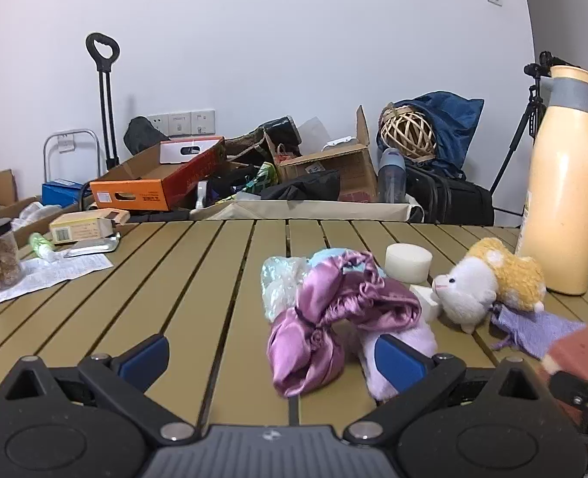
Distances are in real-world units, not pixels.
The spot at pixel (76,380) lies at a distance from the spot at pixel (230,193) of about 67.6 cm.
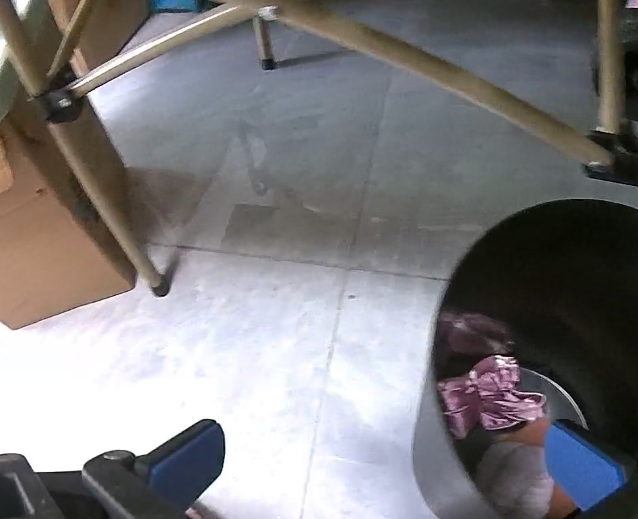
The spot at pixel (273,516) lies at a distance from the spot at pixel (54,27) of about 57.9 cm.
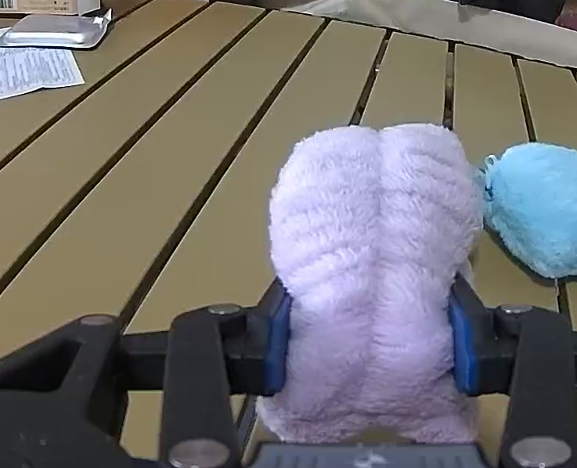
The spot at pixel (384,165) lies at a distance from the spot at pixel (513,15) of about 46.2 cm.
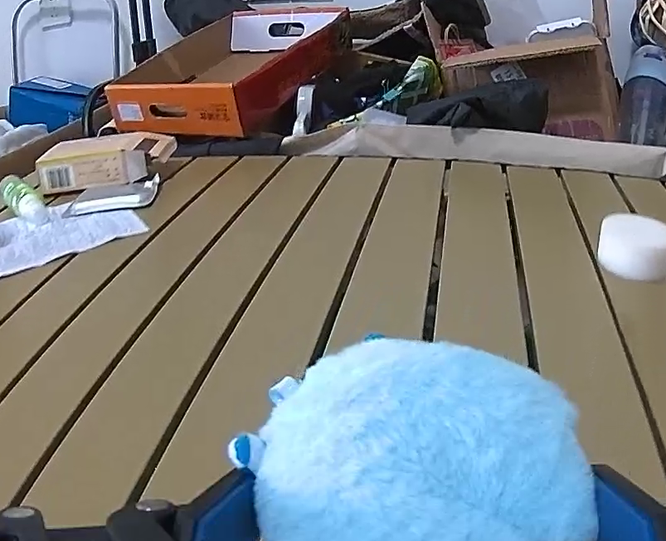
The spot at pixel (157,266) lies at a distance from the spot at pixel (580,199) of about 38.8 cm.
